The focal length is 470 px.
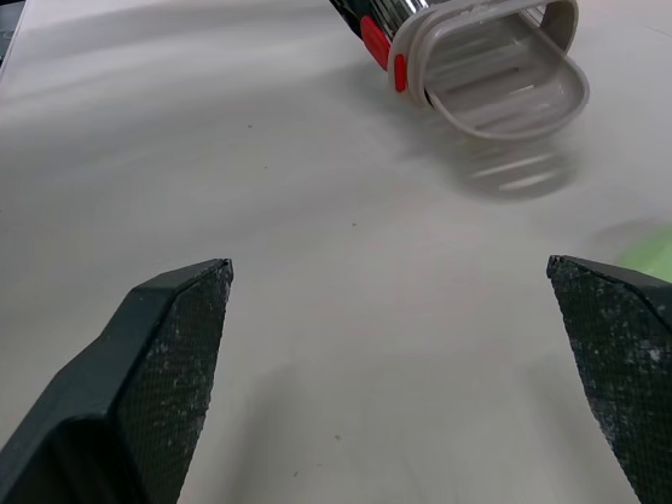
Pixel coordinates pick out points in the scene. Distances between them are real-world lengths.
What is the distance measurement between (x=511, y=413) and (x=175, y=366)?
8.7 cm

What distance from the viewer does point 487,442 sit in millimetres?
116

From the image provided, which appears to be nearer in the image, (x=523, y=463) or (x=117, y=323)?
(x=117, y=323)

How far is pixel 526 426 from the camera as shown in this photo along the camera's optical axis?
0.12m

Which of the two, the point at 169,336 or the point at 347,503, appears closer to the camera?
the point at 169,336

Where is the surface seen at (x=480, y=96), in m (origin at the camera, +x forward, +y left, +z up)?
(0.184, -0.057, 0.062)

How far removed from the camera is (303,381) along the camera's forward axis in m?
0.14

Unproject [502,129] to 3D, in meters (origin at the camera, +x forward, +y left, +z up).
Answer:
(0.177, -0.063, 0.046)

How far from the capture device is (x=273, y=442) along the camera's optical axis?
122 mm

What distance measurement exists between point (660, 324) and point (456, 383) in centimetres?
6.8

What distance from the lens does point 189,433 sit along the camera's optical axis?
0.257 feet

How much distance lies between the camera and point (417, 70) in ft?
0.56

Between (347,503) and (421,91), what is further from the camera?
(421,91)

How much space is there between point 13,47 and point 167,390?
15.41 inches

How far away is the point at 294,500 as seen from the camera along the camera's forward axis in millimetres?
111

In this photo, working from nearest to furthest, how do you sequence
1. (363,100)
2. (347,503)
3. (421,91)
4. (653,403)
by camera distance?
(653,403) → (347,503) → (421,91) → (363,100)

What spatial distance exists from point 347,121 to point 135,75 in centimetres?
14.9

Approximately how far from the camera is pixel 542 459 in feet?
0.36

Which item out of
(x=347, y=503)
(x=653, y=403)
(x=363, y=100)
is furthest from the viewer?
(x=363, y=100)

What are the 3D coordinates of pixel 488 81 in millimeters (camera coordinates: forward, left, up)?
(186, -61, 68)

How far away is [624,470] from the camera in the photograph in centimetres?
7.7

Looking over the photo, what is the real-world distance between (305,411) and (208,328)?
52 millimetres

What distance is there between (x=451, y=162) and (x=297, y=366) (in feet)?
0.37
